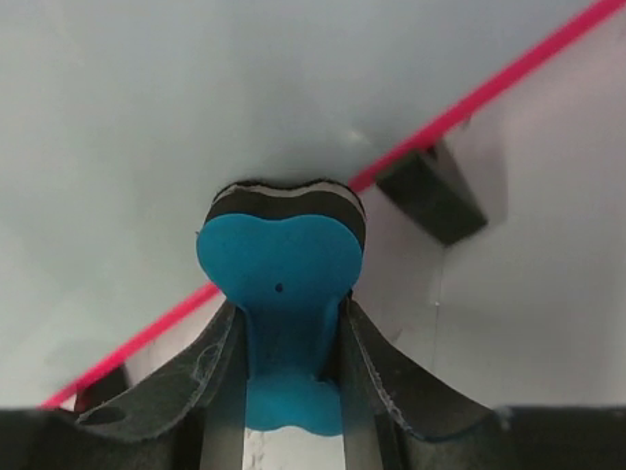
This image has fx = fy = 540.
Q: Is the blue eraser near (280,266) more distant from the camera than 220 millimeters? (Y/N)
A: N
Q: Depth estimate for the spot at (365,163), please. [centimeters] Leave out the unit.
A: 14
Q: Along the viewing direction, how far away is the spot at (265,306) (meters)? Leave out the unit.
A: 0.13
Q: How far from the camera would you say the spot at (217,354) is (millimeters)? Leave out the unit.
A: 102
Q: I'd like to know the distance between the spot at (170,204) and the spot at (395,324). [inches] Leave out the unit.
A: 3
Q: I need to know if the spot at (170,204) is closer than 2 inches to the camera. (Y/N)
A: N
